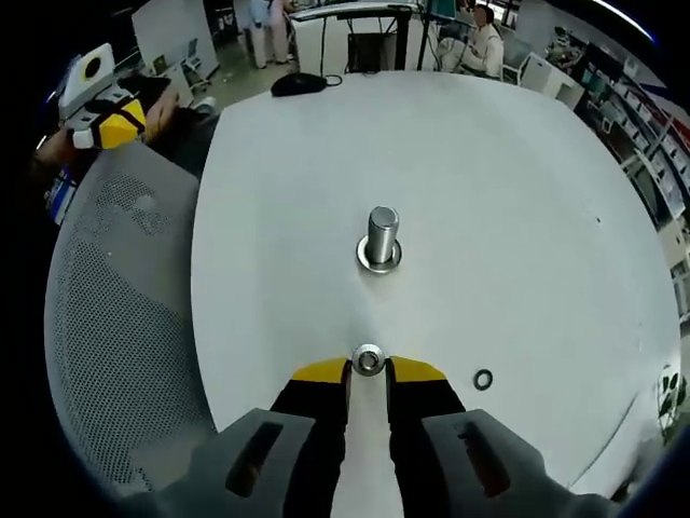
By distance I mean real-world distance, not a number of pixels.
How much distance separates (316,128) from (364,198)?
0.150 metres

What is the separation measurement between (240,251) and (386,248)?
143 mm

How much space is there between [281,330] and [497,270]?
0.673ft

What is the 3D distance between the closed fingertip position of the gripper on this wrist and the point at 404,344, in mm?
50

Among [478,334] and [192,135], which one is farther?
[192,135]

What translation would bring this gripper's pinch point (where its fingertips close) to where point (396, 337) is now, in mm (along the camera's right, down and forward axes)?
(18, 7, 44)

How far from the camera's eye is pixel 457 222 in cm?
21.5

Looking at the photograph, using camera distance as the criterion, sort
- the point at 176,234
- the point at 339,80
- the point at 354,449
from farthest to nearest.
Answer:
the point at 339,80 > the point at 176,234 > the point at 354,449

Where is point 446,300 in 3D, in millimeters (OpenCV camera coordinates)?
(75, 36, 183)

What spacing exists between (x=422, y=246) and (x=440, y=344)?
89mm

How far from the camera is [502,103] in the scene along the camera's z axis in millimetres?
354

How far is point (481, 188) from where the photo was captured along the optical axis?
0.235m

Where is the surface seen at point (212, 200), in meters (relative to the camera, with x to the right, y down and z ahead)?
(-0.183, -0.072, 0.235)

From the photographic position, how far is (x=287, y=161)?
0.837ft

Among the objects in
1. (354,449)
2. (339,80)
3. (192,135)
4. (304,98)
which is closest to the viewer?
(354,449)

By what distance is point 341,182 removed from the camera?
23.7cm

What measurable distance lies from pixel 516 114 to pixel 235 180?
0.554 m

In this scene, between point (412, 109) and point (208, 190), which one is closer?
point (208, 190)

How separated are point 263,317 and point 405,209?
168 millimetres

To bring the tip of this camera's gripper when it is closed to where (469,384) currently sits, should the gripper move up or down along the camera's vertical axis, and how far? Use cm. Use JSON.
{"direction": "down", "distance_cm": 5.0}

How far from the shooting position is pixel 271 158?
26.0cm

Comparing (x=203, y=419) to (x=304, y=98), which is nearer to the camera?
(x=203, y=419)

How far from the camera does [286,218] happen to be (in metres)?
0.219

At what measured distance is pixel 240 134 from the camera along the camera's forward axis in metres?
0.293

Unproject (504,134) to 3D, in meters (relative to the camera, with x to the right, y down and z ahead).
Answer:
(0.249, -0.213, 0.291)

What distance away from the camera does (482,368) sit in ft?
0.516

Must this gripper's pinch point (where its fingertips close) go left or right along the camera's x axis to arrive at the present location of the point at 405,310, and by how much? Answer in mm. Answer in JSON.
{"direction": "right", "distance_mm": 27}
